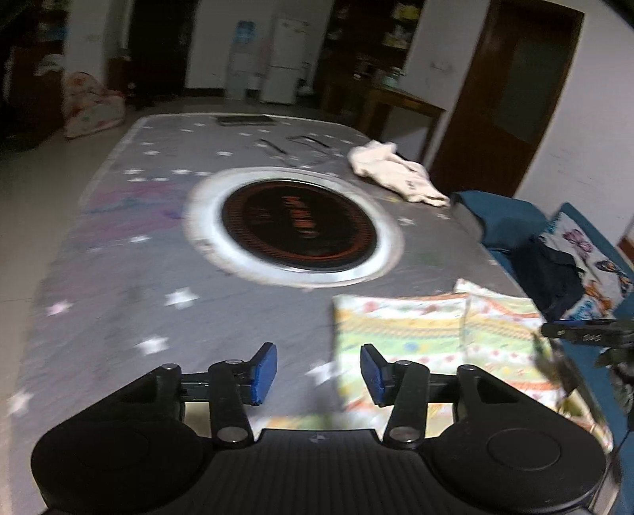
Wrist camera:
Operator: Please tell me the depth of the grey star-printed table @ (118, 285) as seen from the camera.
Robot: 26 cm
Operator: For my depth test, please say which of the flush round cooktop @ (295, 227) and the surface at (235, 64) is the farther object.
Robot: the surface at (235, 64)
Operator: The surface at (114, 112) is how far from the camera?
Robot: 216 cm
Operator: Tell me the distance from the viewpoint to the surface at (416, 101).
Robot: 194 cm
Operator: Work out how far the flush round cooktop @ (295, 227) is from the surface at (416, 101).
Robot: 218 cm
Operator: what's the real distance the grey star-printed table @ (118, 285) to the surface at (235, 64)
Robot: 466 cm
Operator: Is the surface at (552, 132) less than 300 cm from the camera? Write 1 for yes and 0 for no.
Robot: 1
